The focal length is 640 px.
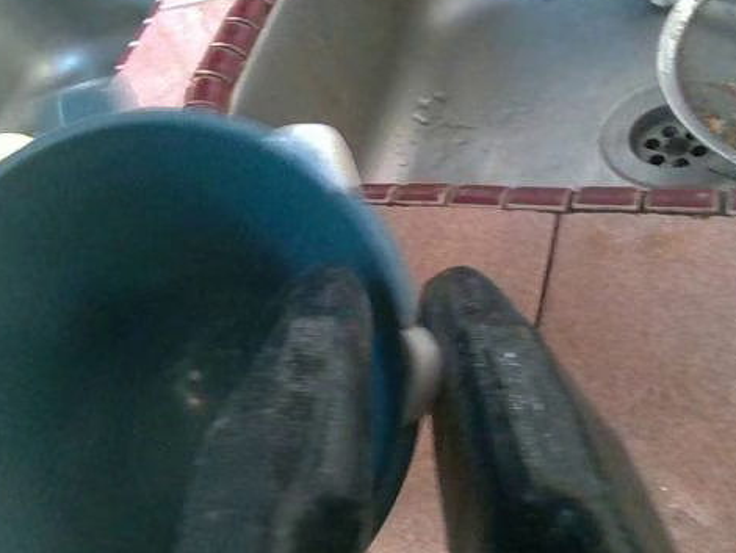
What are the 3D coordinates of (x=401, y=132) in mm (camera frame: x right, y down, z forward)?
(24, -103, 450)

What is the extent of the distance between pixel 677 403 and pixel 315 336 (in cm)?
11.2

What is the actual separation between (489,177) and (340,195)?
333 mm

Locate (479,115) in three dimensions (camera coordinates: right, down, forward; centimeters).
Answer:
(7.9, -11.4, 44.6)

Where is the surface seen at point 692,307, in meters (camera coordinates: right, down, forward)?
(0.079, 0.007, 0.159)

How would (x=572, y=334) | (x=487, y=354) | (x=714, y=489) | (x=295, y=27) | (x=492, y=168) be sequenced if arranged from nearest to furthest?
(x=487, y=354) < (x=714, y=489) < (x=572, y=334) < (x=295, y=27) < (x=492, y=168)

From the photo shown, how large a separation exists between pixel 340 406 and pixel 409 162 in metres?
0.390

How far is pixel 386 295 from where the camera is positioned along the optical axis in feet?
0.305

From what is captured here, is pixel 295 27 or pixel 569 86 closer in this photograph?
pixel 295 27

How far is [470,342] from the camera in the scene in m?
0.075

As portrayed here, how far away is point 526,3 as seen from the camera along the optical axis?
0.472 meters

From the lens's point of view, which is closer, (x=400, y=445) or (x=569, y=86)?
(x=400, y=445)

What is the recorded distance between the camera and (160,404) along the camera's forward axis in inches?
5.57

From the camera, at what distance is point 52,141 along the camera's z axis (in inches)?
3.78

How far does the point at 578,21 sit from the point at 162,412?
16.63 inches

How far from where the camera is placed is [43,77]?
0.692 metres

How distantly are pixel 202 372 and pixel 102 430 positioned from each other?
0.081 feet

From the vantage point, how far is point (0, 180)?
95 millimetres

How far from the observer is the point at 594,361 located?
0.530ft

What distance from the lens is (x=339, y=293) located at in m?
0.083

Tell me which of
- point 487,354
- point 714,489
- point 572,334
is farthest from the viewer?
point 572,334

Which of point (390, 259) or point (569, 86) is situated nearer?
point (390, 259)

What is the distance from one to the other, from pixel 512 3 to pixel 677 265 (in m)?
0.372
